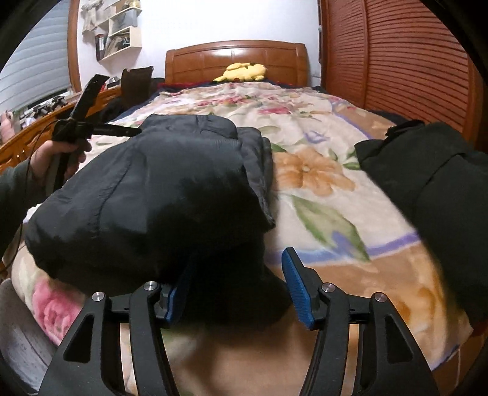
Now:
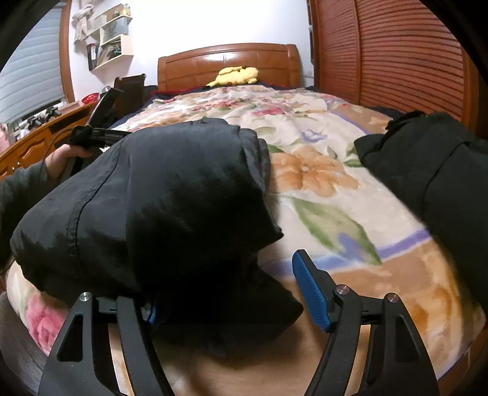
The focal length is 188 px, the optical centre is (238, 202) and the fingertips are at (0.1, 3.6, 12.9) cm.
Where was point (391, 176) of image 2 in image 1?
[387, 180]
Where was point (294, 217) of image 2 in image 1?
[292, 213]
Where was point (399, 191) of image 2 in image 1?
[393, 195]
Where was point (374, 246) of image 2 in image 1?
[364, 244]
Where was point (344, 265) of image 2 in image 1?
[335, 259]
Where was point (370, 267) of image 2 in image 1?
[359, 263]
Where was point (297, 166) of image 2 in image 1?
[298, 166]
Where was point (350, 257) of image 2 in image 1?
[341, 252]
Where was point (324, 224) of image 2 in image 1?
[320, 222]
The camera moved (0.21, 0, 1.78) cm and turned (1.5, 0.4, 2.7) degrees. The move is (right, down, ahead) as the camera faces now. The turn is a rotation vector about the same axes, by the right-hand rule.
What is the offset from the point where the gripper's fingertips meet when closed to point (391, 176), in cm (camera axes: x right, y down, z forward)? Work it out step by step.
Same point in image 1: (387, 180)
Lens distortion: too large to triangulate
Depth by eye ≈ 20.0 cm
Right of the camera ≈ 21.7 cm
Down from the camera ≈ -3.7 cm
Offset = (right, down, depth) − fingertips = (21.7, -3.7, 20.0) − (0.1, 3.6, 12.9) = (21.6, -7.3, 7.1) cm
Between the fingers? no
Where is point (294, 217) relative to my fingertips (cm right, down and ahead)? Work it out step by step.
Same point in image 1: (292, 213)
Lens distortion: small
Without the rotation = (292, 213) rotated by (-1.5, -0.4, -2.7) degrees = (291, 215)
Parallax in x = 291 − 294 = -3 px, too small to triangulate
Depth by eye ≈ 18.7 cm
Right of the camera ≈ 5.8 cm
Down from the camera ≈ 1.5 cm
Offset = (right, down, depth) − fingertips = (5.8, 1.5, 18.7) − (0.1, 3.6, 12.9) = (5.7, -2.1, 5.8) cm
Between the fingers? no
